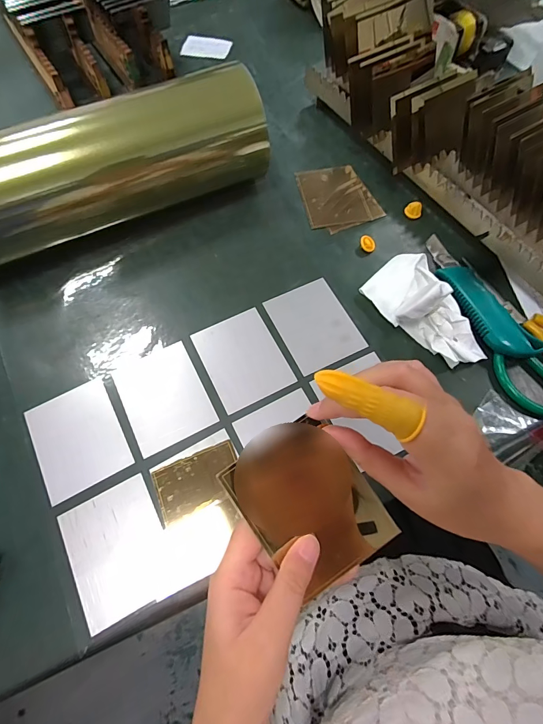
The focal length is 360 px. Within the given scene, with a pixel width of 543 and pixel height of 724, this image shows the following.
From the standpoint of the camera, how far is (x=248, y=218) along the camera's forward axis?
1.475 ft

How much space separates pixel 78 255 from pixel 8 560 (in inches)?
12.91

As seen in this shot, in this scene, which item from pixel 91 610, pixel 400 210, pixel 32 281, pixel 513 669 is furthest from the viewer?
pixel 400 210

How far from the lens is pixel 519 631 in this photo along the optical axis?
0.35 m

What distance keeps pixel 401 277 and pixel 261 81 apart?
414 millimetres

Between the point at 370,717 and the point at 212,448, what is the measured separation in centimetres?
21.6

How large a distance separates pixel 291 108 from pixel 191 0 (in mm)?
354

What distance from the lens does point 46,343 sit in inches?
14.79

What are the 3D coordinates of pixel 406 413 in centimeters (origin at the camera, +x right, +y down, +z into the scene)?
(6.8, 2.5, 18.3)

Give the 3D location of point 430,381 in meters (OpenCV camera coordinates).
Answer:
(0.096, 0.011, 0.221)

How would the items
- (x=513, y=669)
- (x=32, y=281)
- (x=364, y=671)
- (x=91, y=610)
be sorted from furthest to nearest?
(x=32, y=281) > (x=364, y=671) > (x=91, y=610) > (x=513, y=669)

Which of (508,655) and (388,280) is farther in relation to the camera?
(388,280)

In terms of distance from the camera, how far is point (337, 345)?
38.9cm

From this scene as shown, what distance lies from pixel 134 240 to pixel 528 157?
0.44 m

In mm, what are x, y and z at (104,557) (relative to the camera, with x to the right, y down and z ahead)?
(-144, 168, 307)

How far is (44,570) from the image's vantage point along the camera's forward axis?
301 mm

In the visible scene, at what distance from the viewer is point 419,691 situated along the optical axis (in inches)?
9.15

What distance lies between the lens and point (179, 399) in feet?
1.20

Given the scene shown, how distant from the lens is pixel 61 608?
0.29 m

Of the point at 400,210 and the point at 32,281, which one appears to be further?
the point at 400,210

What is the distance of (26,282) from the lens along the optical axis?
0.41 meters

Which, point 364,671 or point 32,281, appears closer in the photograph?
point 364,671

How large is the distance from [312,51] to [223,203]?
0.36 metres
